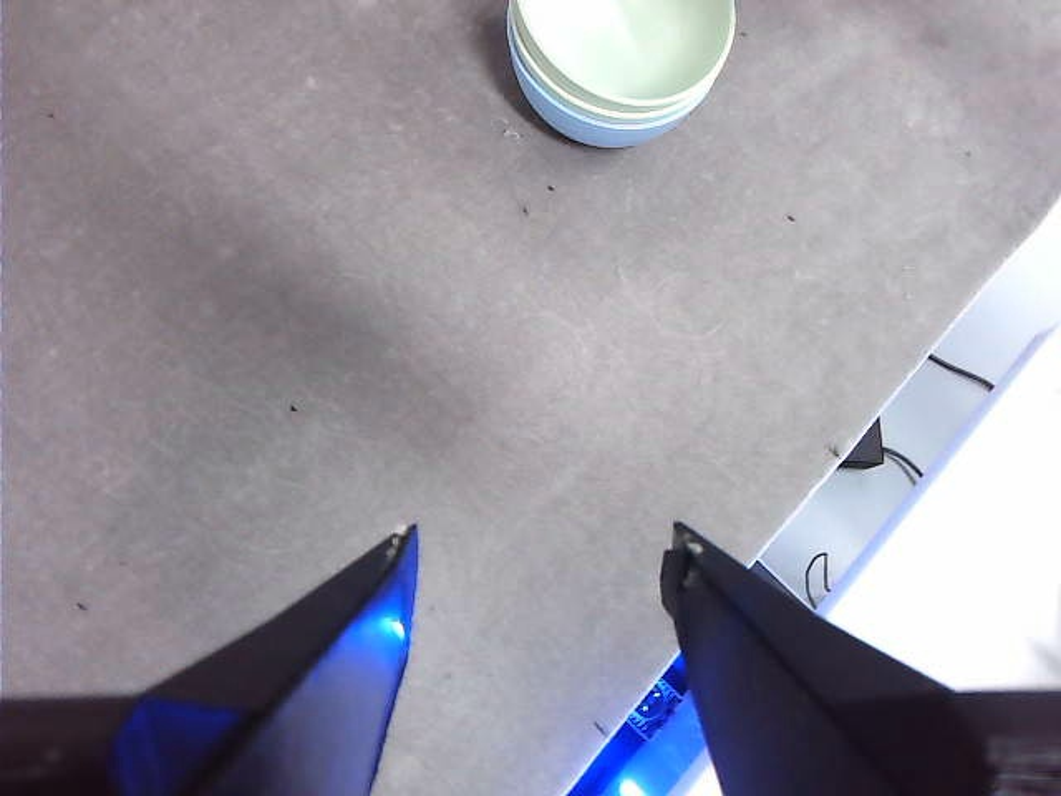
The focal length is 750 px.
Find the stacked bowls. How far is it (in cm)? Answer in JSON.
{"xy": [622, 65], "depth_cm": 51.8}
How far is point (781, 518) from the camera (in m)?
0.46
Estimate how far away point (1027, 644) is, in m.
0.47
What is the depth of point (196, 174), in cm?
46.8
